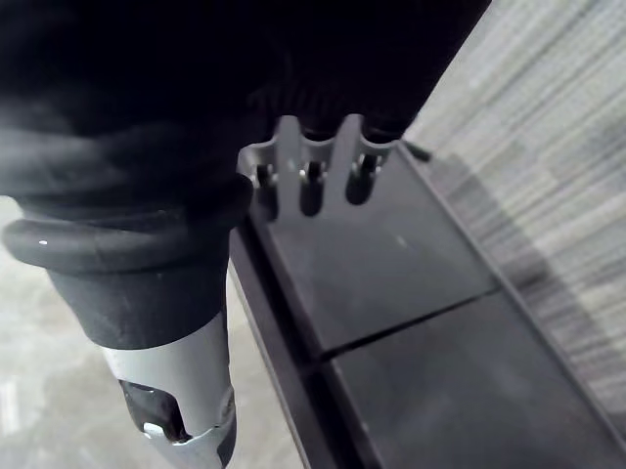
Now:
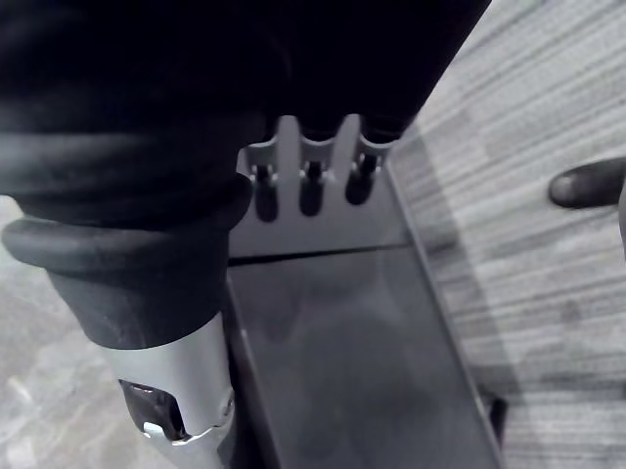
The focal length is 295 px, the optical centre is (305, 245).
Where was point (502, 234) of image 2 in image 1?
[600, 256]
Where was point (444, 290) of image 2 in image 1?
[550, 328]
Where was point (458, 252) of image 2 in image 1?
[552, 283]
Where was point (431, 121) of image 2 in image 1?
[481, 159]
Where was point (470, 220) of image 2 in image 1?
[557, 246]
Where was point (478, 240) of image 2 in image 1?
[573, 266]
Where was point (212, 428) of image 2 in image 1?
on the gripper
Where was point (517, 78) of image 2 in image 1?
[564, 100]
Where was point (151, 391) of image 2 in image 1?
on the gripper
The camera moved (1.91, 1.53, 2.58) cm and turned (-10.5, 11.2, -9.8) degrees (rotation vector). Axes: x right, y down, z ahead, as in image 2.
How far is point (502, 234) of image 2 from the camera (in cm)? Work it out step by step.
In image 1: (600, 256)
Lens distortion: small
With the camera's turn undone = (600, 256) rotated by (10.5, -11.2, 9.8) degrees = (501, 242)
Disparity in y = 242 - 234 = 8 px, too small to triangulate
Estimated depth ~ 53.4 cm
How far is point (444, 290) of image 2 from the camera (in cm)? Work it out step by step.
In image 1: (550, 328)
Lens distortion: small
With the camera's turn undone = (550, 328) rotated by (10.5, -11.2, 9.8) degrees = (448, 295)
Disparity in y = 295 - 290 = 5 px, too small to triangulate
Estimated depth ~ 59.6 cm
